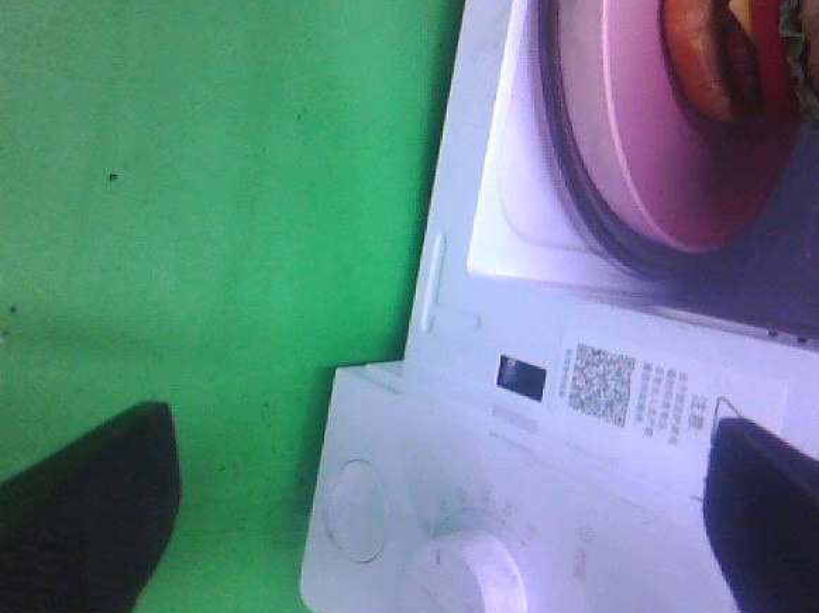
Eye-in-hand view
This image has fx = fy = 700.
distance camera the burger
A rough figure will do. Use a full sentence. The camera sees the burger at a depth of 293 millimetres.
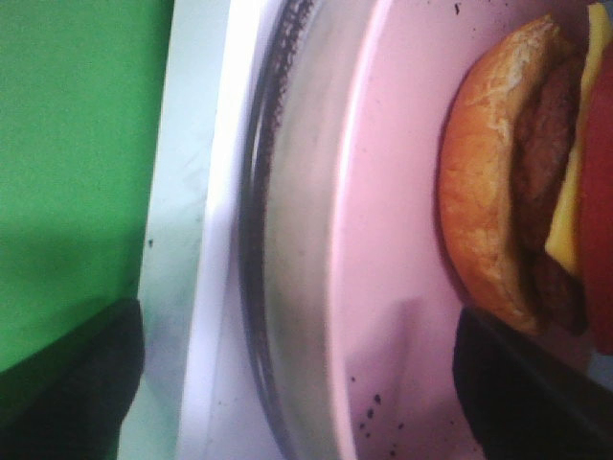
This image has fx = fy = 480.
distance camera the burger
A rough figure will do. Use a full sentence. The camera sees the burger at a depth of 144 millimetres.
